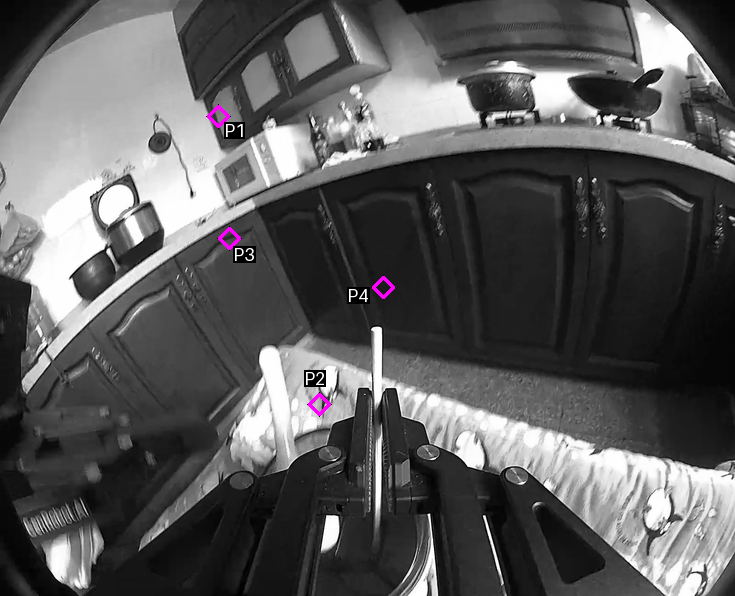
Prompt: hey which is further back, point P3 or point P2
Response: Point P3 is more distant.

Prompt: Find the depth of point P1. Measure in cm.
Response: 115.0 cm, roughly.

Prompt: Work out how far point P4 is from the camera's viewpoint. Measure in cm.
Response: The depth is 100.9 cm.

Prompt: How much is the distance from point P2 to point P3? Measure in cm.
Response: roughly 95.3 cm

